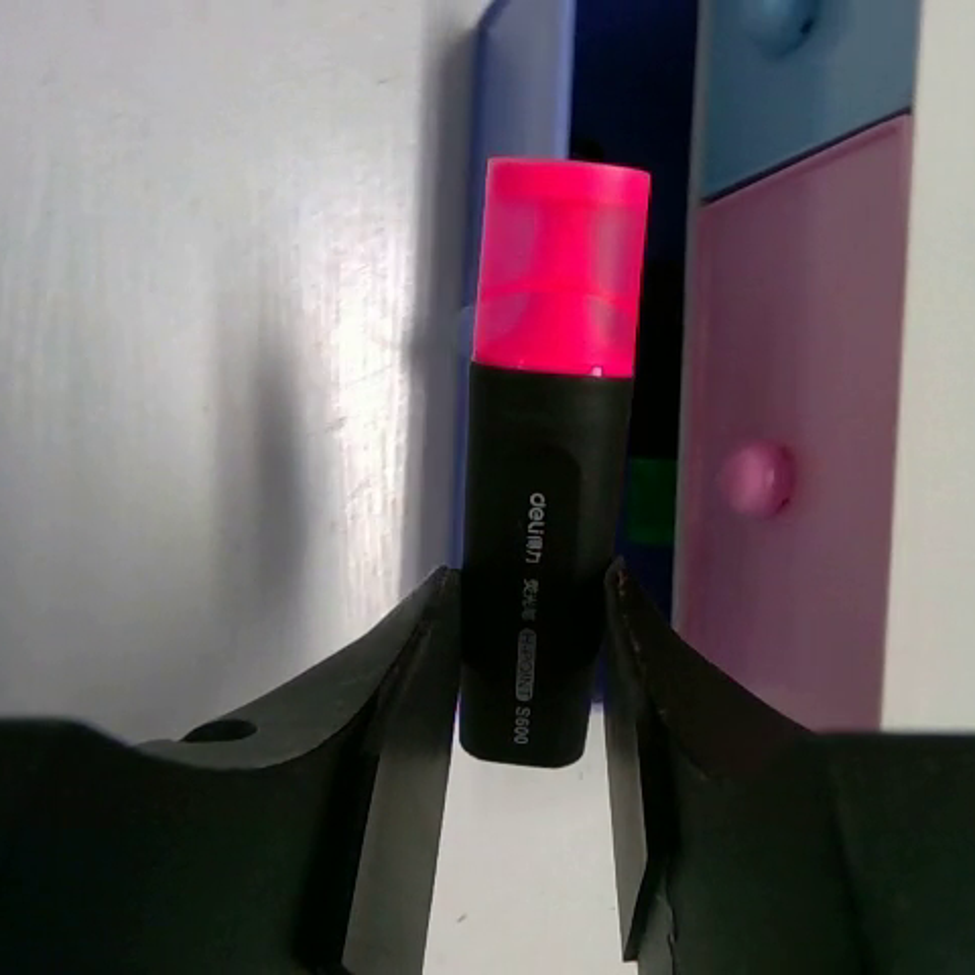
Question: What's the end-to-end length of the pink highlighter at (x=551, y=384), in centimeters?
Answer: about 10 centimeters

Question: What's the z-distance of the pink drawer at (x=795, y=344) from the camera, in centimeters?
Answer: about 18 centimeters

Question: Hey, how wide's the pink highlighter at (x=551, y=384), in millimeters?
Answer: about 26 millimeters

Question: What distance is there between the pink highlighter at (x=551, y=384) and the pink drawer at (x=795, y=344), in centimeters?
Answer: about 8 centimeters

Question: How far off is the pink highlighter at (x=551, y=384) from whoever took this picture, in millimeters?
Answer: about 125 millimeters

